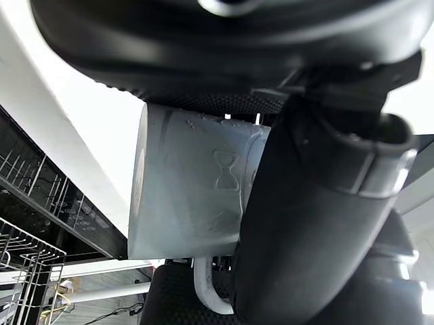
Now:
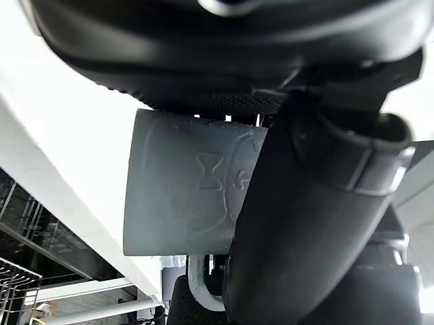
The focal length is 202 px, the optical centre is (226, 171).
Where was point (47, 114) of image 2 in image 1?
[75, 86]
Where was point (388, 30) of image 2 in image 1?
on the gripper
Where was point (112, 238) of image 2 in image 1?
hidden
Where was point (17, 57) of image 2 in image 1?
hidden
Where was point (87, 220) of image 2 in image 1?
[111, 197]
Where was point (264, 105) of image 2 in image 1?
on the gripper
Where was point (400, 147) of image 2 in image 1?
on the gripper
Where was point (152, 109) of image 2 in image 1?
on the gripper
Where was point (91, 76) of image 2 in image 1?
on the gripper
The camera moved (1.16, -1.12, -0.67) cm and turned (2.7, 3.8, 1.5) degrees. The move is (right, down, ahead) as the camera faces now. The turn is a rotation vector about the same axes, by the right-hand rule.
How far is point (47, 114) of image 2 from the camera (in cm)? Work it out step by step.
Match in image 1: (75, 86)
Lens distortion: small
With the camera's turn undone = (75, 86) rotated by (-2.7, -3.8, -1.5) degrees = (54, 97)
Disparity in y = 97 - 114 = -17 px
Pixels from centre = 97 - 171 = -74 px
Depth = (focal length × move down - pixels from centre × move ahead) / disparity = (202 × (-1.12) - (-74) × (-0.67)) / (-17) = (-226.24 - 49.58) / (-17) = -275.82 / (-17) = 16.2 cm
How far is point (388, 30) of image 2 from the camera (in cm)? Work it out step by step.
Match in image 1: it moves with the camera, so can't triangulate
Depth ≈ 3.8 cm
